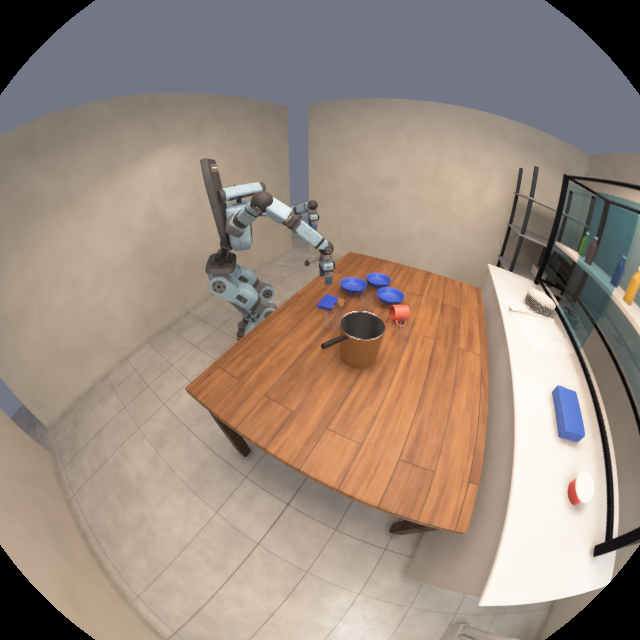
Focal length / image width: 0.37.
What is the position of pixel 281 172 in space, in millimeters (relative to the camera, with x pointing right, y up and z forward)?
(-609, 2332, 3193)

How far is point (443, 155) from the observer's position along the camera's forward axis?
7.182 feet

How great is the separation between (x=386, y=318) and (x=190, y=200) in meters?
2.395

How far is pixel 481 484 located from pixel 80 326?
3113 millimetres

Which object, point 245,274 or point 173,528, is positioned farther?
point 245,274

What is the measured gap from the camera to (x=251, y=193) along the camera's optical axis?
4.523 feet

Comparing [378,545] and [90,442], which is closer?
[378,545]

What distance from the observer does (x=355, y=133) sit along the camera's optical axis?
100.55 inches

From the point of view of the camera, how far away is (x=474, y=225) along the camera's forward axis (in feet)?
8.150

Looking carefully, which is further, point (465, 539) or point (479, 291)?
point (479, 291)

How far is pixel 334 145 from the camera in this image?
2798mm

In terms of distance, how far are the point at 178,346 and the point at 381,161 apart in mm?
3404

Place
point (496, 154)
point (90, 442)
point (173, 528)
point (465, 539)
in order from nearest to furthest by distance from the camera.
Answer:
point (465, 539) → point (173, 528) → point (90, 442) → point (496, 154)

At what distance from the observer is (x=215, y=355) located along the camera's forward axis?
2.065 metres

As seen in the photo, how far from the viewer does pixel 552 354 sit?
34.09 inches

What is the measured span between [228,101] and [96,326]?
2.930 m

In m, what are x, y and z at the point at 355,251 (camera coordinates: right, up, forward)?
(0.572, 1.103, 3.660)

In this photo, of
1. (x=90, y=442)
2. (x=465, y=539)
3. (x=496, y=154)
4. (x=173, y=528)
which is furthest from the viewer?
(x=496, y=154)

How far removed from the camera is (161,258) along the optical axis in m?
2.073

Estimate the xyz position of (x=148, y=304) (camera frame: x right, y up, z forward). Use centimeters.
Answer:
(-186.4, 16.8, 208.9)

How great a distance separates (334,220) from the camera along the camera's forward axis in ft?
11.588

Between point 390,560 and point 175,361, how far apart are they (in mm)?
2354

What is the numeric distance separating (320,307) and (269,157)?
286.3 cm
